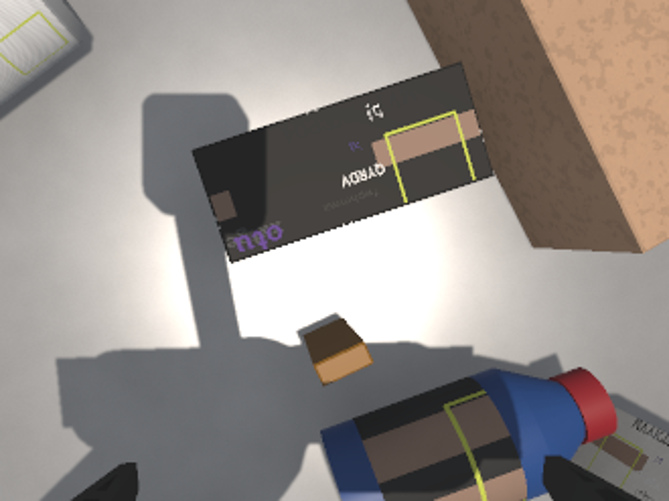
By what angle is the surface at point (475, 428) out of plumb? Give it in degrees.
52 degrees
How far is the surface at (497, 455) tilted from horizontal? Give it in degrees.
13 degrees
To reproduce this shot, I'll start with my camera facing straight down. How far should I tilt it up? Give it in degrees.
7 degrees
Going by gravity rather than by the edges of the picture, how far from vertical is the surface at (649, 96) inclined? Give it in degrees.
90 degrees
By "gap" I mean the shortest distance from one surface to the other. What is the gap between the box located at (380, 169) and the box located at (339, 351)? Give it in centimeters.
4.2 centimeters
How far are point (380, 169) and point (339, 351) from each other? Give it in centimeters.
6.8 centimeters
